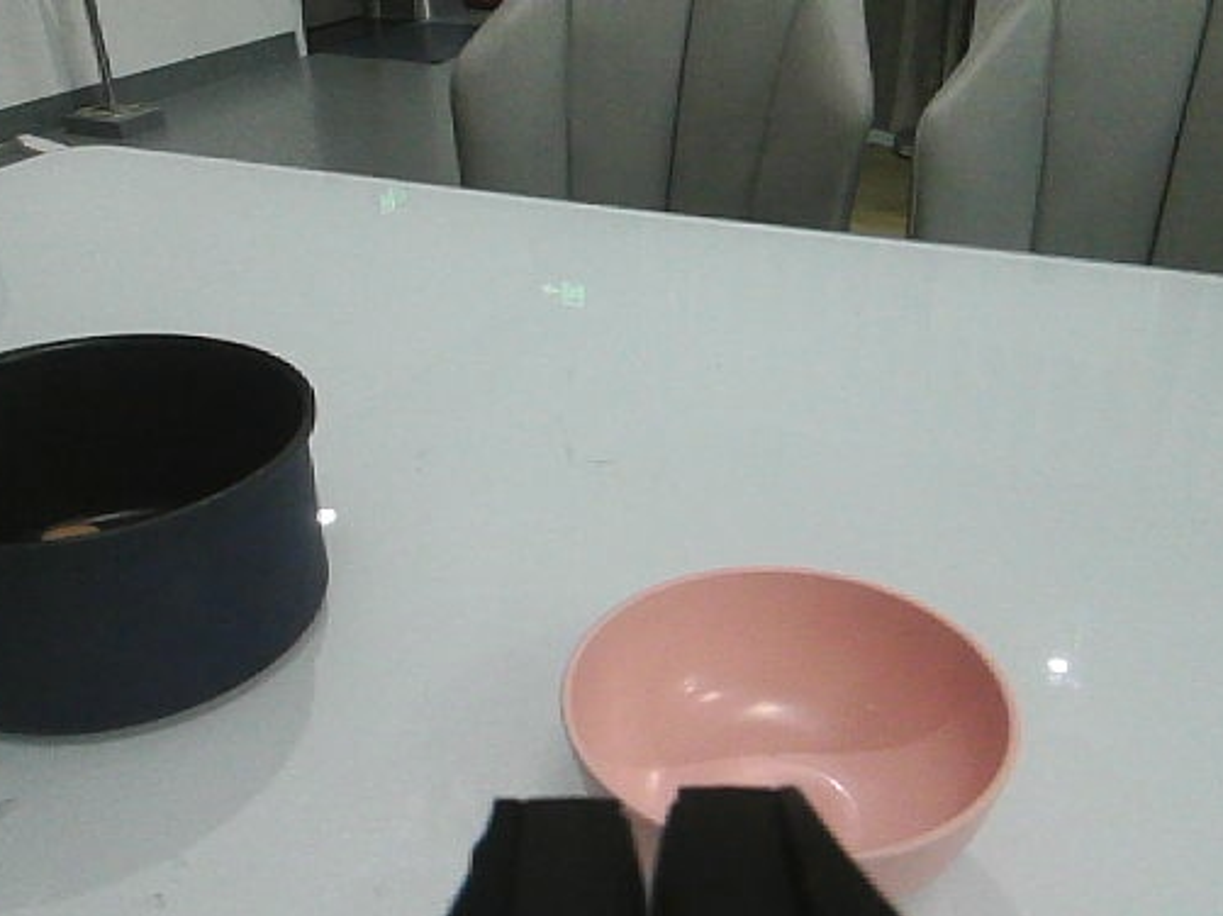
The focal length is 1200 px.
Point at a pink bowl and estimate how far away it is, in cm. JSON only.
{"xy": [807, 680], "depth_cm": 41.3}
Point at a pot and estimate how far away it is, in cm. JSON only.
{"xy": [86, 542], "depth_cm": 37.3}
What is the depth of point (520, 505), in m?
0.562
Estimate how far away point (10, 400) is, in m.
0.490
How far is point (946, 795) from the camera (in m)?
0.361
